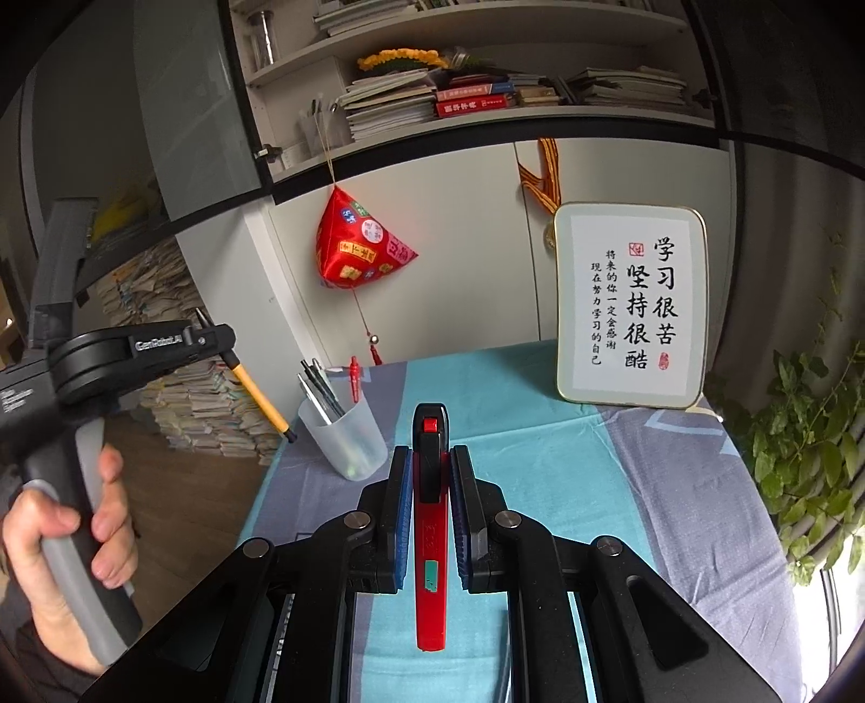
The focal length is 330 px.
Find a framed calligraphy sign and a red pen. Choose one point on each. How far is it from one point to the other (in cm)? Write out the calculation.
Framed calligraphy sign: at (629, 305), depth ≈ 33.2 cm
Red pen: at (353, 376), depth ≈ 32.3 cm
Difference across the image ≈ 31.7 cm
Depth difference = 33.2 - 32.3 = 0.9 cm
Total distance = √(difference across the image² + depth difference²) = √(31.7² + 0.9²) = 31.7 cm
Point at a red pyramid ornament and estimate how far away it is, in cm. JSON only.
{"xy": [359, 248], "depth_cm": 53.3}
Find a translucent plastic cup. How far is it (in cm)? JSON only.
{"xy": [346, 438], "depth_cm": 33.6}
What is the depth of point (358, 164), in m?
0.561
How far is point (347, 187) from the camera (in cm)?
57.6
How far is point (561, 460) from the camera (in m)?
0.328
